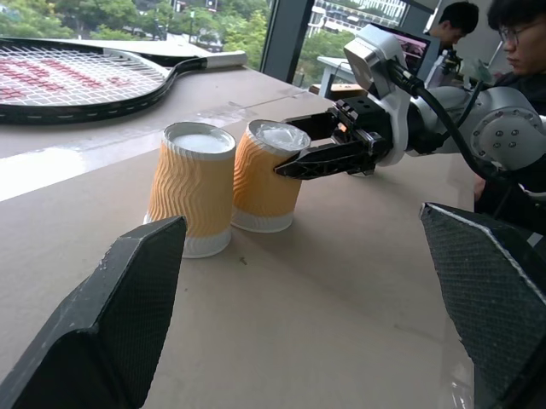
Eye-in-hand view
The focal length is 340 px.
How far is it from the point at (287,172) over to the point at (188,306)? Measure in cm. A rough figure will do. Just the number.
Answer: 12
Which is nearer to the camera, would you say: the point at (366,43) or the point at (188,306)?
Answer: point at (188,306)
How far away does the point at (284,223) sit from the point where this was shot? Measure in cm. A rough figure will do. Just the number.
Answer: 31
